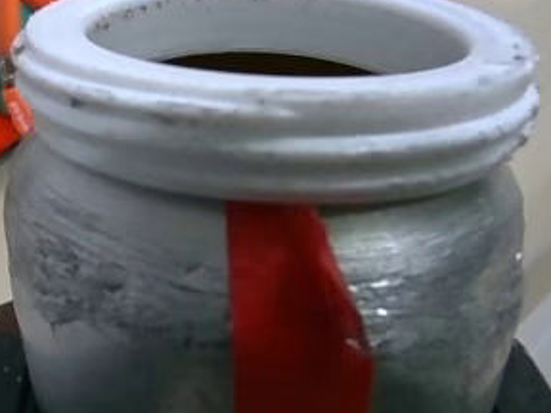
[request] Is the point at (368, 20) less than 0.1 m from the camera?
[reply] Yes.
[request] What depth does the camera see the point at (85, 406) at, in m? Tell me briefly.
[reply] About 0.059 m from the camera.
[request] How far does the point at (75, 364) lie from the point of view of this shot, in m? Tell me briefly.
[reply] Roughly 0.058 m.
